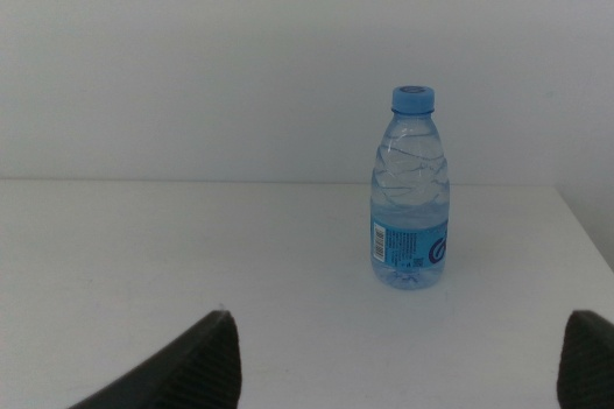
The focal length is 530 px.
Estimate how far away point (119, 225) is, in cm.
53.1
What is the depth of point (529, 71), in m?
0.587
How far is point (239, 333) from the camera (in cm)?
39.1
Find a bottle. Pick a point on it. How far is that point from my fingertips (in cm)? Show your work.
Where the fingertips would meet: at (402, 349), depth ≈ 11.9 cm
Bottle: at (410, 185), depth ≈ 40.7 cm
Ahead = object depth - fingertip depth = 40.7 - 11.9 = 28.8 cm
Right of the fingertips ≈ 2.3 cm
Down from the fingertips ≈ -4.9 cm
Distance = √(ahead² + right² + down²) = √(28.8² + 2.3² + (-4.9)²) = 29.3 cm
